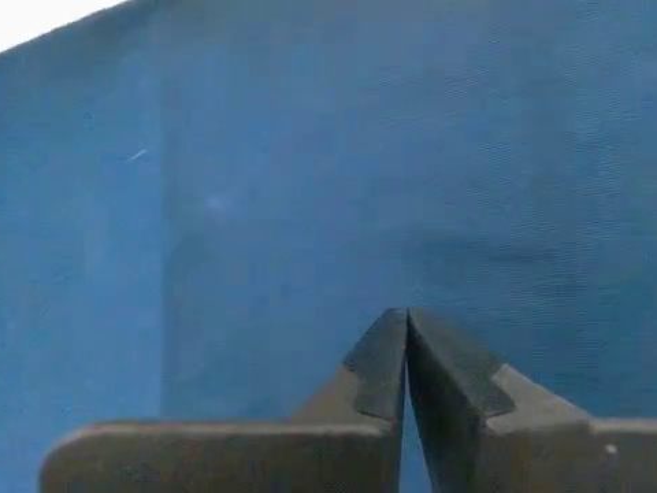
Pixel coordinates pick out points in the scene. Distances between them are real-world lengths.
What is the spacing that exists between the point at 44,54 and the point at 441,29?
0.510 ft

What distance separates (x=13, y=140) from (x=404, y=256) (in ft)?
0.55

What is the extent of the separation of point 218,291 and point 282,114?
0.193 feet

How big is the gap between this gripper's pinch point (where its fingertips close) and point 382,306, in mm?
17

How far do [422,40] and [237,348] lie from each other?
10.6 centimetres

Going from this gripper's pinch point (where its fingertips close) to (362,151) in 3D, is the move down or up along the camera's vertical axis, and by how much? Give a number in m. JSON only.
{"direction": "up", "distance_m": 0.047}

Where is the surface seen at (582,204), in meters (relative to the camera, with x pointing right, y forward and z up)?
(0.062, 0.104, 0.010)

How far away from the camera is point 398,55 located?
124 mm

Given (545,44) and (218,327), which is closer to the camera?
(545,44)

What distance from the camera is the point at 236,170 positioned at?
143 millimetres

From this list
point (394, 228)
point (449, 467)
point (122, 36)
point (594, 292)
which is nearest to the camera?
point (449, 467)

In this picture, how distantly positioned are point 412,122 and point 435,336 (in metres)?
0.06

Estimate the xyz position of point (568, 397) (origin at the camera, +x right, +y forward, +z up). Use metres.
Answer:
(0.059, 0.104, -0.037)

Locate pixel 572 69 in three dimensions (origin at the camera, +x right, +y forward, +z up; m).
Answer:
(0.060, 0.105, 0.044)

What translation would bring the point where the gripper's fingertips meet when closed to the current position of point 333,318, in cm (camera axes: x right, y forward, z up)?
(-1.7, 2.1, -0.1)

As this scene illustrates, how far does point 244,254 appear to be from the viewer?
141 millimetres

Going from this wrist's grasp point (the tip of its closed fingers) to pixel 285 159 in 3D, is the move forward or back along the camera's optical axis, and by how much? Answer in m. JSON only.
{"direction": "forward", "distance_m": 0.028}

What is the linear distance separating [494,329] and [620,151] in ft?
0.17

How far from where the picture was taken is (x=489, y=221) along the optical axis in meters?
0.11

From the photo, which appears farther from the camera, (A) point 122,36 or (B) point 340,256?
(A) point 122,36

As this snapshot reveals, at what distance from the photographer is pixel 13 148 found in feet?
0.61

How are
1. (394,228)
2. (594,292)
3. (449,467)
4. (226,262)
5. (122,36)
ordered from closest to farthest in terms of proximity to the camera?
(449,467) → (594,292) → (394,228) → (226,262) → (122,36)

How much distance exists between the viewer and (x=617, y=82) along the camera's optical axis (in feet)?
0.33

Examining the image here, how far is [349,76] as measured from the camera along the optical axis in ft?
0.42

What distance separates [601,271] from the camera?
101 mm

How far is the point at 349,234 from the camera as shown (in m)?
0.13

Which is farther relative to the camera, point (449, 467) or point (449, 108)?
point (449, 108)
